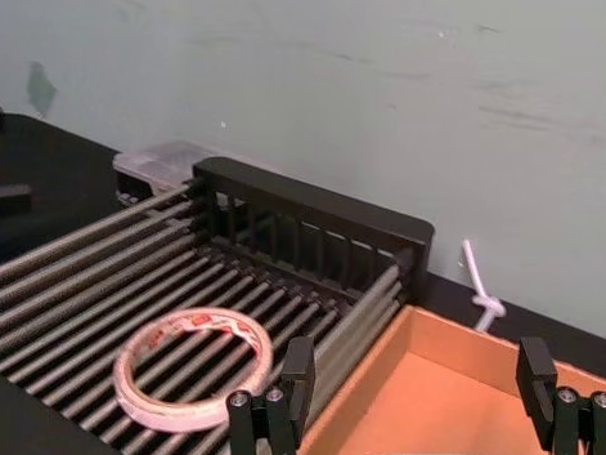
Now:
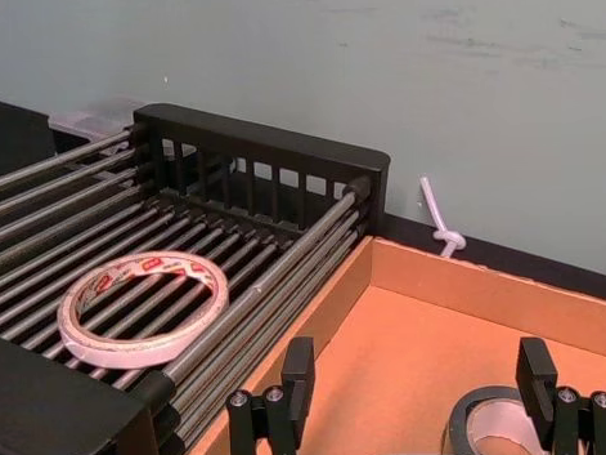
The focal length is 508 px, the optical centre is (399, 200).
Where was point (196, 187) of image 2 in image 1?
[245, 234]
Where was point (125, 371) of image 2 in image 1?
[170, 435]
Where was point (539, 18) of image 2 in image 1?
[591, 98]
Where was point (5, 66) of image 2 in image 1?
[80, 101]
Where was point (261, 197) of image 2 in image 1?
[307, 251]
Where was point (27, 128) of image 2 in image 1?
[93, 162]
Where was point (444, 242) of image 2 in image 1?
[483, 309]
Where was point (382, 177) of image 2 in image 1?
[426, 248]
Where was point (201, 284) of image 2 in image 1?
[246, 343]
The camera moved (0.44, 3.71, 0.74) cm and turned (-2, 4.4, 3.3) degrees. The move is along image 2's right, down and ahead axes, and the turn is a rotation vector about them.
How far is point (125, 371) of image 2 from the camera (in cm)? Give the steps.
Match in image 1: (170, 435)
Lens distortion: small
Corrected for the turn = (170, 435) rotated by (2, -4.4, -3.3) degrees = (139, 436)
Parallax in y = 436 - 371 = 65 px
Pixels from centre = 436 - 200 = 236 px
Depth = (focal length * move down - pixels from centre * move ahead) / parallax = (508 * 3.71 - 236 * 0.74) / 65 = (1884.68 - 174.64) / 65 = 1710.04 / 65 = 26.3 cm
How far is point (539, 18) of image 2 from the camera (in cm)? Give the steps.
Match in image 1: (591, 98)
Lens distortion: small
Corrected for the turn = (591, 98) rotated by (2, -4.4, -3.3) degrees = (542, 73)
Parallax in y = 73 - 18 = 55 px
Pixels from centre = 73 - 200 = -127 px
Depth = (focal length * move down - pixels from centre * move ahead) / parallax = (508 * 3.71 - (-127) * 0.74) / 55 = (1884.68 - (-93.98)) / 55 = 1978.66 / 55 = 36.0 cm
